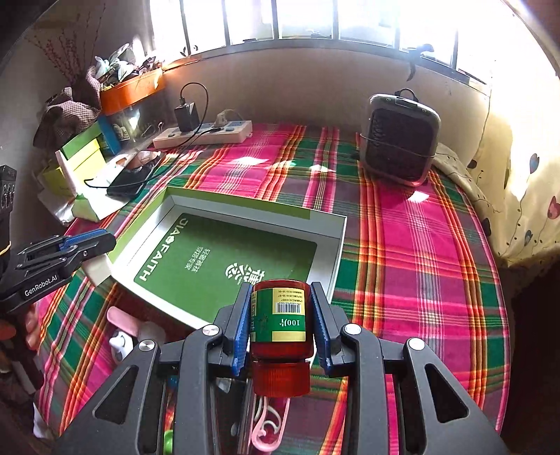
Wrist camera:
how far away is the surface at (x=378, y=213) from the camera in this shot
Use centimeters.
25.9cm from the camera.
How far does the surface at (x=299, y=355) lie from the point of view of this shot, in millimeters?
I'd say 87mm.
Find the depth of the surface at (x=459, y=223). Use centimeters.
Roughly 24.0cm.
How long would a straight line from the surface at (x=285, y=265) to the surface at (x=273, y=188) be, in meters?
Just about 0.131m.
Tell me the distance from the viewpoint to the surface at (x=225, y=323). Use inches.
Somewhere near 3.2in.
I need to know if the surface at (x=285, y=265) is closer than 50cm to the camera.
Yes
